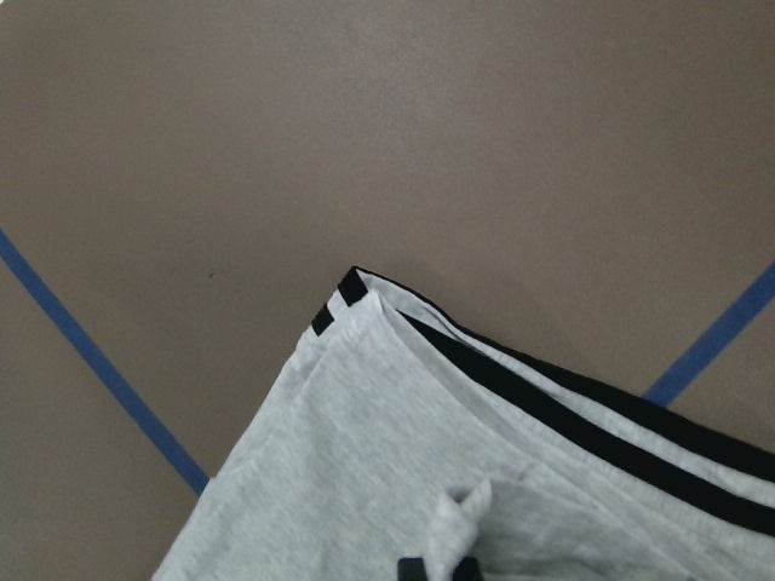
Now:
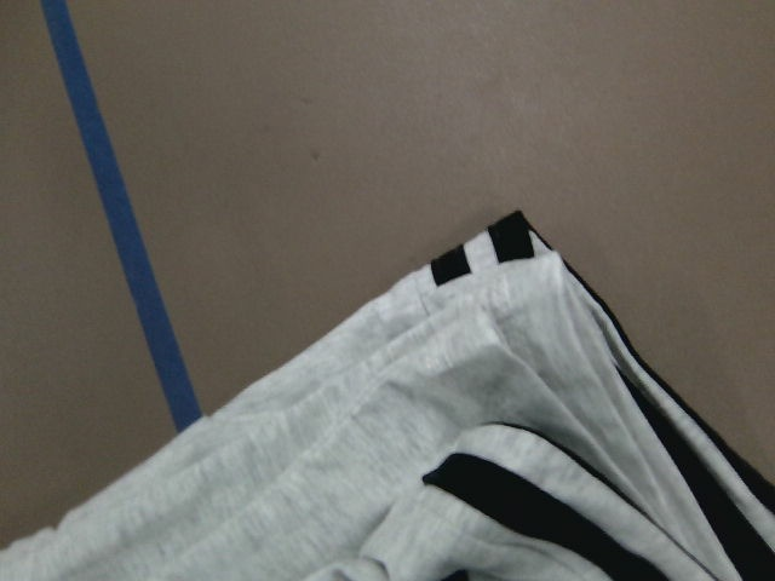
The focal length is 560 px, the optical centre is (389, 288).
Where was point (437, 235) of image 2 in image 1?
[316, 298]
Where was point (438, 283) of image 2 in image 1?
[318, 334]
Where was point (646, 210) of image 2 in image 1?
[441, 228]
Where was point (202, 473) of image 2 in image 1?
[220, 516]
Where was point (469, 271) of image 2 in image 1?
[333, 320]
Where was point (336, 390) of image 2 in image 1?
[281, 431]
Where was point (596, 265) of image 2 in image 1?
[423, 278]
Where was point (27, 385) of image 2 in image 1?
[91, 504]
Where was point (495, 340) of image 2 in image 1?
[356, 359]
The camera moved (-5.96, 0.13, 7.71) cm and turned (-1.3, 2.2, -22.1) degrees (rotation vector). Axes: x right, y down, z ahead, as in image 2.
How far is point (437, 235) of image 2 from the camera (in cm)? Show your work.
Match in image 1: (316, 298)
Lens distortion: small
With the camera's turn undone = (316, 298) rotated by (1.3, -2.2, 22.1) degrees = (299, 253)
Shift in x = 299 - 437 = -138 px
Pixels from centre = 299 - 389 = -90 px
Depth = (focal length * move right - pixels from centre * move ahead) / shift = (560 * (-5.96) - (-90) * 7.71) / (-138) = (-3337.6 - (-693.9)) / (-138) = -2643.7 / (-138) = 19.2 cm
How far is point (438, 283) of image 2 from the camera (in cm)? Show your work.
Match in image 1: (318, 334)
Lens distortion: small
With the camera's turn undone = (318, 334) rotated by (1.3, -2.2, 22.1) degrees = (287, 287)
Shift in x = 287 - 438 = -151 px
Pixels from centre = 287 - 389 = -102 px
Depth = (focal length * move right - pixels from centre * move ahead) / shift = (560 * (-5.96) - (-102) * 7.71) / (-151) = (-3337.6 - (-786.42)) / (-151) = -2551.18 / (-151) = 16.9 cm
